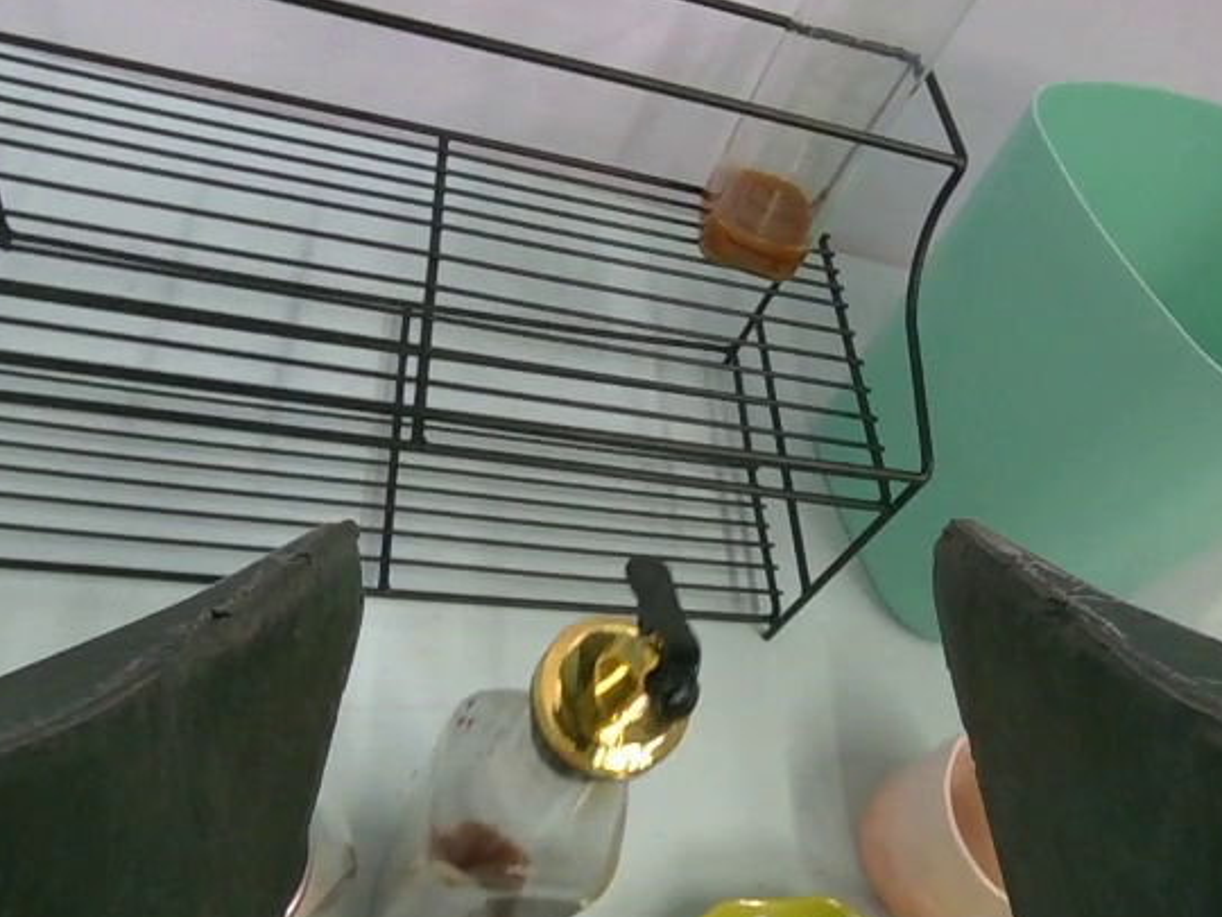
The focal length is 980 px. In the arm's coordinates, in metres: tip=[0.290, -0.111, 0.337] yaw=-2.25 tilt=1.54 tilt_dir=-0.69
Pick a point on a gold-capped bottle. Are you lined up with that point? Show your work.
Gold-capped bottle: pixel (505, 854)
Going straight down, the gripper lands at: (531, 728)
Offset right in the picture ≈ 0.009 m (as if seen from straight overhead; perspective puts the point's pixel left of the landing spot)
Offset up in the picture ≈ -0.009 m
Picture right, in the arm's axes = (cos(yaw), sin(yaw)) = (cos(-2.25), sin(-2.25)) = (-0.628, -0.778)
Picture up, in the arm's axes = (-sin(yaw), cos(yaw)) = (0.778, -0.628)
Move = offset right × picture right + offset up × picture up = 0.009 × (-0.628, -0.778) + (-0.009) × (0.778, -0.628) = (-0.013, -0.001) m
Goal = tip + move = (0.290, -0.111) + (-0.013, -0.001) = (0.277, -0.112) m
Distance to move = √((-0.013)² + (-0.001)²) = 0.013 m
Lined up (within 0.02 m)? 0.013 < 0.02, so yes
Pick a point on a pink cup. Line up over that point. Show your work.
Pink cup: pixel (926, 845)
Going straight down, the gripper lands at: (531, 728)
Offset right in the picture ≈ 0.221 m
Offset up in the picture ≈ 0.043 m (as if seen from straight overhead; perspective puts the point's pixel below the landing spot)
Picture right, in the arm's axes = (cos(yaw), sin(yaw)) = (cos(-2.25), sin(-2.25)) = (-0.628, -0.778)
Picture up, in the arm's axes = (-sin(yaw), cos(yaw)) = (0.778, -0.628)
Move = offset right × picture right + offset up × picture up = 0.221 × (-0.628, -0.778) + 0.043 × (0.778, -0.628) = (-0.105, -0.199) m
Goal = tip + move = (0.290, -0.111) + (-0.105, -0.199) = (0.185, -0.310) m
Distance to move = √((-0.105)² + (-0.199)²) = 0.225 m
Lined up before the move (within 0.02 m)? 0.225 ≥ 0.02, so no
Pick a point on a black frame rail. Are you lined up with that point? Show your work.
Black frame rail: pixel (392, 367)
Going straight down, the gripper lands at: (531, 728)
Offset right in the picture ≈ -0.047 m
Offset up in the picture ≈ 0.296 m
Picture right, in the arm's axes = (cos(yaw), sin(yaw)) = (cos(-2.25), sin(-2.25)) = (-0.628, -0.778)
Picture up, in the arm's axes = (-sin(yaw), cos(yaw)) = (0.778, -0.628)
Move = offset right × picture right + offset up × picture up = -0.047 × (-0.628, -0.778) + 0.296 × (0.778, -0.628) = (0.260, -0.149) m
Goal = tip + move = (0.290, -0.111) + (0.260, -0.149) = (0.550, -0.260) m
Distance to move = √(0.260² + (-0.149)²) = 0.300 m
Lined up (within 0.02 m)? 0.300 ≥ 0.02, so no
